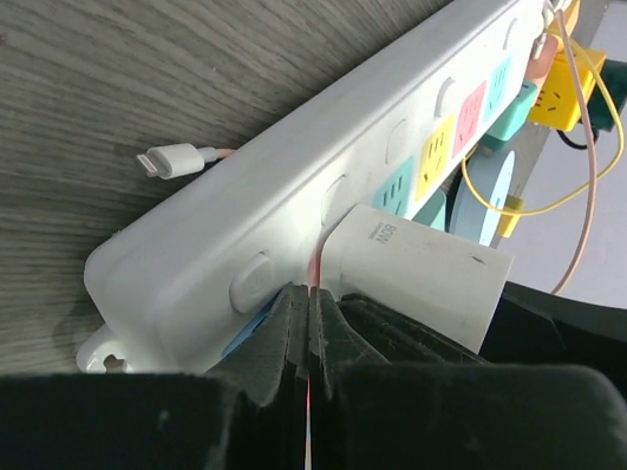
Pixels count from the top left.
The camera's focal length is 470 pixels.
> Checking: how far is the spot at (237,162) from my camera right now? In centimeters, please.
~13.7 centimeters.
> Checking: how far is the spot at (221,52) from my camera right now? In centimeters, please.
~13.1 centimeters.
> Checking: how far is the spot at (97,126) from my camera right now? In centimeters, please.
~10.9 centimeters.
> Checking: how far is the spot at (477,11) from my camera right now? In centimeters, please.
~22.0 centimeters.
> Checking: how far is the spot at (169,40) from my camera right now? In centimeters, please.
~11.6 centimeters.
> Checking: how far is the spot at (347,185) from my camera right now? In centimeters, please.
~15.4 centimeters.
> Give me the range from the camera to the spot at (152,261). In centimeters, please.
~11.0 centimeters.
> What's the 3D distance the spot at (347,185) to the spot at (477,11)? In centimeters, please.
~13.0 centimeters.
